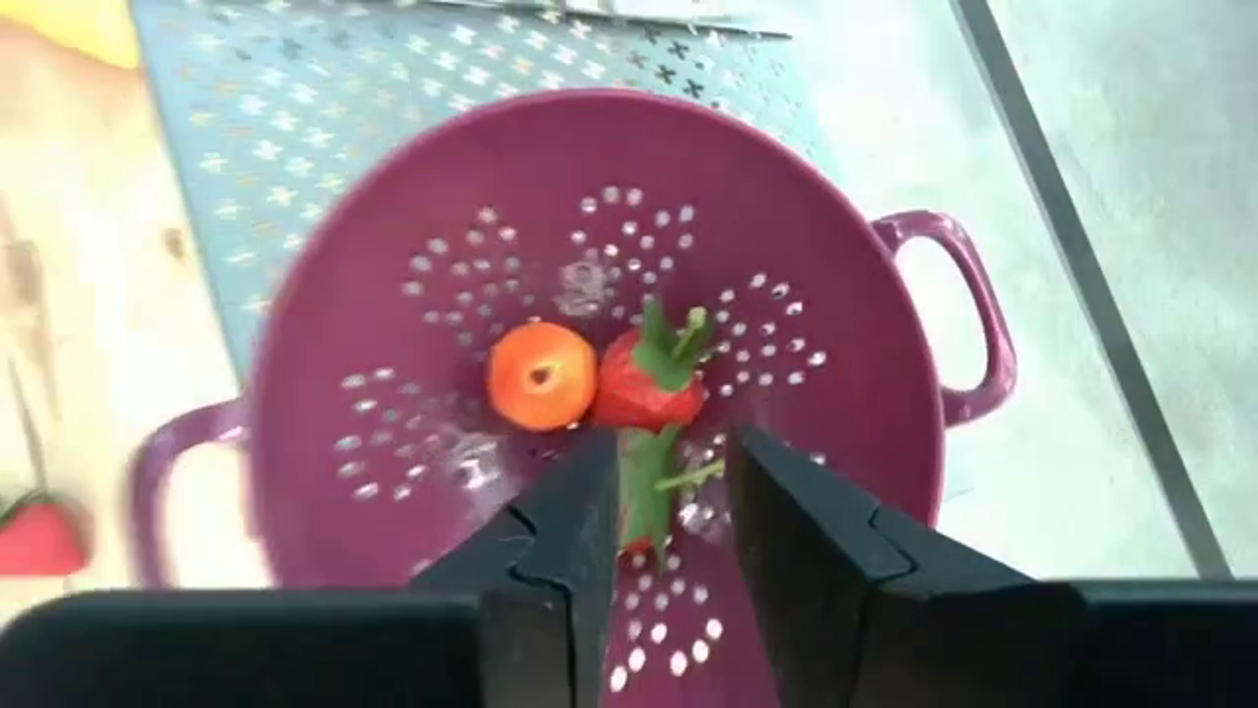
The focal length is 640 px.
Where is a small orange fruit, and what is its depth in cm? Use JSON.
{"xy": [543, 362], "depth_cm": 16.8}
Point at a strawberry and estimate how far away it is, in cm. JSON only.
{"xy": [42, 541], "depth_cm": 27.5}
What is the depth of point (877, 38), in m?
1.427
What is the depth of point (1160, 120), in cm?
150.7
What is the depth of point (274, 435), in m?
0.126
